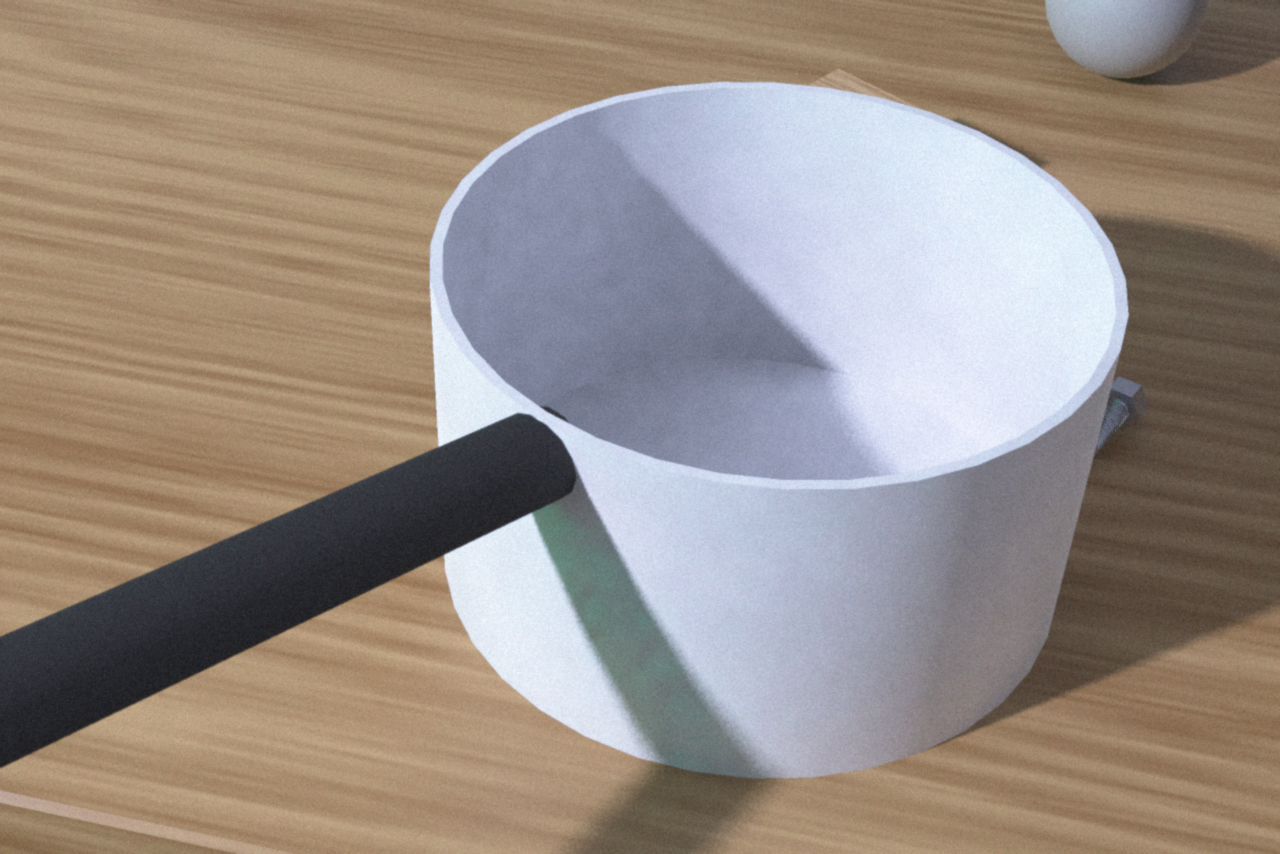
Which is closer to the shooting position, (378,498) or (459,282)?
(378,498)

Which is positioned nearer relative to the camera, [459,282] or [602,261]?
[459,282]

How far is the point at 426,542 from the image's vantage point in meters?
0.478

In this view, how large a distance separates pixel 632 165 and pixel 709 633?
0.521 ft

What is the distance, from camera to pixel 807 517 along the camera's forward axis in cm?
49.9

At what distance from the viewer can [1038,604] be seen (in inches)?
22.29

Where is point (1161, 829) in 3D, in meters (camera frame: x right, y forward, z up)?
(0.125, 0.548, -0.096)

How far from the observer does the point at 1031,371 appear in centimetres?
61.9

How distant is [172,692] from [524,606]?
0.305 feet

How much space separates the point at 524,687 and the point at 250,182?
24.8 centimetres

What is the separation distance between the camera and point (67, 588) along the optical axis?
23.50 inches

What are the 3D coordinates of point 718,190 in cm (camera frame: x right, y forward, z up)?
(2.2, 64.2, 6.6)

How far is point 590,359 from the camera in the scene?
2.169ft

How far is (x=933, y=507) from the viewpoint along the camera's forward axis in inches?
19.91

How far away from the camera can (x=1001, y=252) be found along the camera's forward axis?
0.617m

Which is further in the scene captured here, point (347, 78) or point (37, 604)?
point (347, 78)

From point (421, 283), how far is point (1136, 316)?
0.222m

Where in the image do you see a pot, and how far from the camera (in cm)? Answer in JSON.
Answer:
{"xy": [718, 353], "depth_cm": 67.7}
